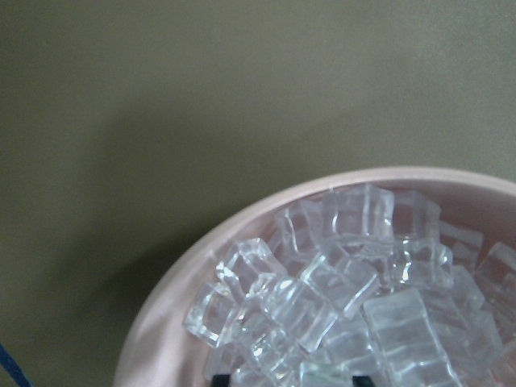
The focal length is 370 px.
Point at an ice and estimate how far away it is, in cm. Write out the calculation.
Position in the image: (247, 258)
Opposite edges: (226, 284), (270, 251)
Apparent span = √((270 − 226)² + (284 − 251)²) = 55 px
Physical span ≈ 2.6 cm
Distance from the camera = focal length × physical span ÷ apparent span = 370 × 2.6 ÷ 55 = 17.5 cm
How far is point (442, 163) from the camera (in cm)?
20.4
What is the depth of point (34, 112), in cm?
21.9
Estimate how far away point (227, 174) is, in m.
0.215
